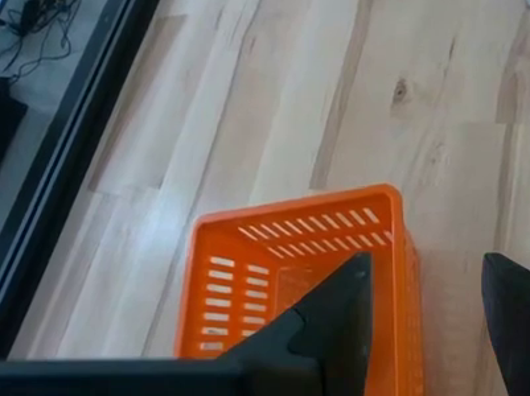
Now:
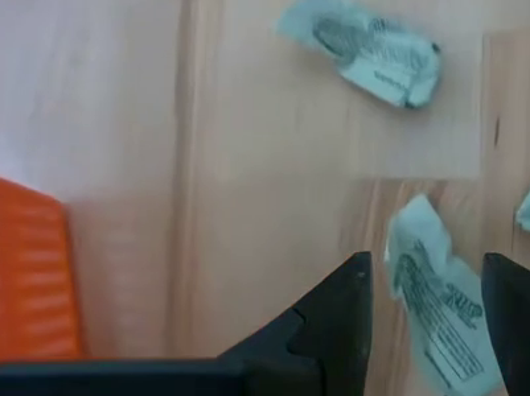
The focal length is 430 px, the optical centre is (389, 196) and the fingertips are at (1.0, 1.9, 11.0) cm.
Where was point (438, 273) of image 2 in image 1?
out of view
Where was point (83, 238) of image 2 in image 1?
[427, 278]
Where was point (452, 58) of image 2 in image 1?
out of view
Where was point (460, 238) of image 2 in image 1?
out of view
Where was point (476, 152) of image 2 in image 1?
out of view
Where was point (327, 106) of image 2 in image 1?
out of view
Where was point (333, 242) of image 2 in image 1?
out of view
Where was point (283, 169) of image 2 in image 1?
out of view
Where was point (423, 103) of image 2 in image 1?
out of view
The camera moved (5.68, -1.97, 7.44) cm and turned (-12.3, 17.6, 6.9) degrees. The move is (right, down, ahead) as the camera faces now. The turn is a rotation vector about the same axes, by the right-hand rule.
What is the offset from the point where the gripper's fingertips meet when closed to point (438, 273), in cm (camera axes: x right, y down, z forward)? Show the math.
Same point in image 1: out of view, so can't triangulate
Depth ≈ 12.8 cm
Right of the camera = (x - centre x) · depth / focal length = (438 - 389) · 12.8 / 430 = 1.5 cm
Down from the camera = (y - centre y) · depth / focal length = (273 - 196) · 12.8 / 430 = 2.3 cm
From the fingertips = (right, down, depth) - fingertips = (1.5, 2.3, 12.8) - (1.0, 1.9, 11.0) = (0.5, 0.4, 1.8) cm
Between the fingers? no
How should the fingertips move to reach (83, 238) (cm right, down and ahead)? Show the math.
Same point in image 1: (427, 278)
Lens distortion: small
Corrected for the turn = (427, 278) rotated by (12.3, -17.6, -6.9) degrees = (298, 188)
Parallax in x = 298 - 83 = 215 px
Pixels from centre = 298 - 389 = -91 px
Depth = (focal length · move right - pixels from centre · move ahead) / parallax = (430 · 5.68 - (-91) · 7.44) / 215 = (2442.4 - (-677.04)) / 215 = 3119.44 / 215 = 14.5 cm
Right of the camera ≈ -10.5 cm
Down from the camera ≈ 1.4 cm
From the fingertips = (right, down, depth) - fingertips = (-10.5, 1.4, 14.5) - (1.0, 1.9, 11.0) = (-11.5, -0.5, 3.5) cm
Between the fingers? no
